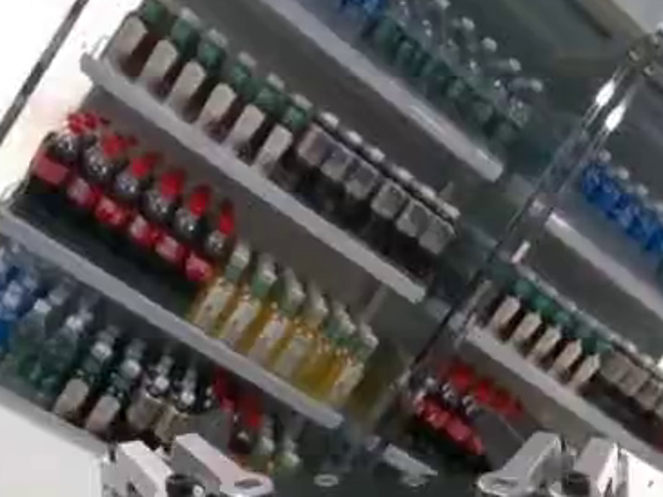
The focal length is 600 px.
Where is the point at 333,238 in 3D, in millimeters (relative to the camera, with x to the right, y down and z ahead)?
(3, -21, 1350)

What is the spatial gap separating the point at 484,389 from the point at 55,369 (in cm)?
104.3

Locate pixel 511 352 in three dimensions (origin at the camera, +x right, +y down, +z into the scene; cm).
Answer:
(44.6, 26.1, 148.7)

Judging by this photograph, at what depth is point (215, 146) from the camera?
1.269 m

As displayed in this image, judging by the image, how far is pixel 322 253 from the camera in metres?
1.688

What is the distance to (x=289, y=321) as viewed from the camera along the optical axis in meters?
1.371

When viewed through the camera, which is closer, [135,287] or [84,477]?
[84,477]

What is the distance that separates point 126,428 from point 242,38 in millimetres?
973

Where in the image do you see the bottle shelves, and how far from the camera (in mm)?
(287, 169), 1360 mm

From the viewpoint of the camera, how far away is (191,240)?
1.302m

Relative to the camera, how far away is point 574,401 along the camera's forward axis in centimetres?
154.6

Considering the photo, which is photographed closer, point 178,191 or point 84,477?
point 84,477

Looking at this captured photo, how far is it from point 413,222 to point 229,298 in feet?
1.514

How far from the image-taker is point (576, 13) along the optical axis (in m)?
1.336

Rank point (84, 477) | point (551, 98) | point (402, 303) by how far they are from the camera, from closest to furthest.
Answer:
point (84, 477) < point (551, 98) < point (402, 303)

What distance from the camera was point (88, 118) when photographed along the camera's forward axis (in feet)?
4.338

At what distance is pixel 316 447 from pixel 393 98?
84.8 centimetres

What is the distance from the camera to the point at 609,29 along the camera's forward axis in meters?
1.331
